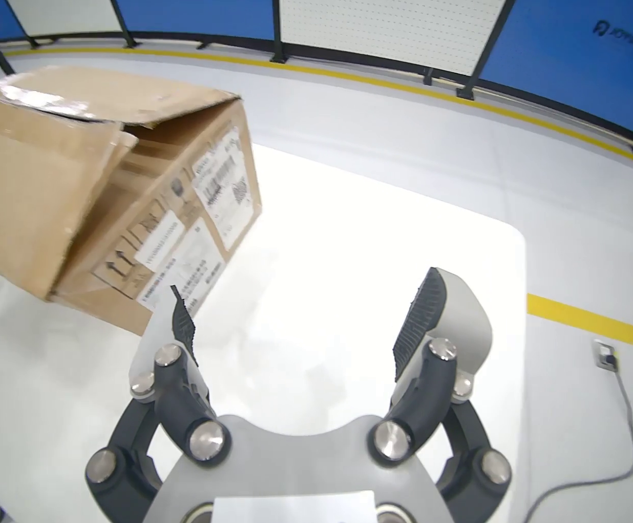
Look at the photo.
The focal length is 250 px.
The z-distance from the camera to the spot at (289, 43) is six feet.
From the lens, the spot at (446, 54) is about five feet away.
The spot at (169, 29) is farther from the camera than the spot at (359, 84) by one foot.
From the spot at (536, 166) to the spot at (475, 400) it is six feet.
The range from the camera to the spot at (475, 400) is one foot.
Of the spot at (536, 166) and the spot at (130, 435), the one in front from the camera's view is the spot at (130, 435).
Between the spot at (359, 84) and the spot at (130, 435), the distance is seven feet.
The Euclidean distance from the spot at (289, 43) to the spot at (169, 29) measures four feet.
